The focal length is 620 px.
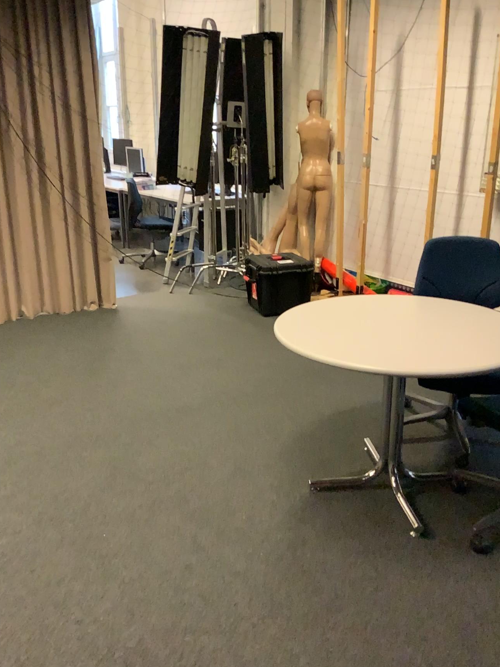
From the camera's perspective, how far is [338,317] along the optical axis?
2509 mm

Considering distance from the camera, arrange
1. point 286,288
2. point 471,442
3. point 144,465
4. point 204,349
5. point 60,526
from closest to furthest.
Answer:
point 60,526, point 144,465, point 471,442, point 204,349, point 286,288

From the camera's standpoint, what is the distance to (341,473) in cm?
280

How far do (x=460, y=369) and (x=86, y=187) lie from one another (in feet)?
12.2

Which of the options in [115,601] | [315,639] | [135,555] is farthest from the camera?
[135,555]

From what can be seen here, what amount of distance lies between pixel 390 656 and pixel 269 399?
1.81 meters

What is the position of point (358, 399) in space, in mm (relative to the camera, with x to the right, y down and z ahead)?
(622, 373, 3525)

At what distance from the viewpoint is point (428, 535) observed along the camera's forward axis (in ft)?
7.73

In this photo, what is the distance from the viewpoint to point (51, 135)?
15.2 ft

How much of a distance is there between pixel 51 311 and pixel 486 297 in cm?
341

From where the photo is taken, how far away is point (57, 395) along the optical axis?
353 cm

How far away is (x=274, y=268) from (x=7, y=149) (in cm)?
218

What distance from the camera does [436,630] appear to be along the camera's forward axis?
1920 mm

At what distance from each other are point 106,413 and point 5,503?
0.86 m

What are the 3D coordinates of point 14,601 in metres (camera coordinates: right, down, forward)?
(-0.77, 0.87, 2.03)

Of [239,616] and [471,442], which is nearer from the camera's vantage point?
[239,616]

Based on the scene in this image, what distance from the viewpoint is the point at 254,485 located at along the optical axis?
2.68 metres

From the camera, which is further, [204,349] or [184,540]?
[204,349]

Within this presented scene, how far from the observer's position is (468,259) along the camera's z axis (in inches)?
120

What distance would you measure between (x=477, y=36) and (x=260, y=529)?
12.1 ft

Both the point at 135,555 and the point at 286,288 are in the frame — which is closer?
the point at 135,555

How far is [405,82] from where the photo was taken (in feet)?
16.0

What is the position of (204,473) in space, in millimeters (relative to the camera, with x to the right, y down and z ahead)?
(-201, 630, 2776)
